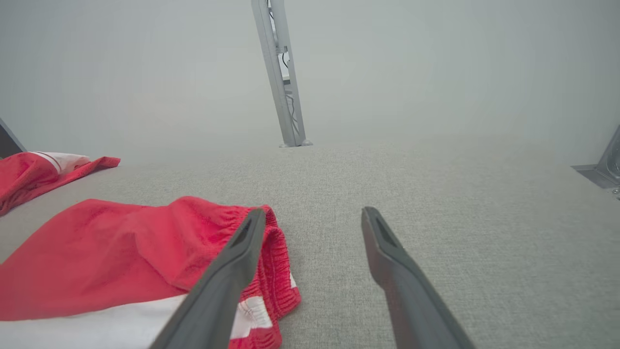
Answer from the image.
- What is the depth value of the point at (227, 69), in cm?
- 65.0 cm.
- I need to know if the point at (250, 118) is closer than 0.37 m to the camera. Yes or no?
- No.
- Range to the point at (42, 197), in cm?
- 41.0 cm.
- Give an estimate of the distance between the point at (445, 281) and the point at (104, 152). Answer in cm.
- 104.3 cm.
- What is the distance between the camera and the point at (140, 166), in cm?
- 47.1 cm.
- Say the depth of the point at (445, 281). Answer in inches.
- 6.8 in.
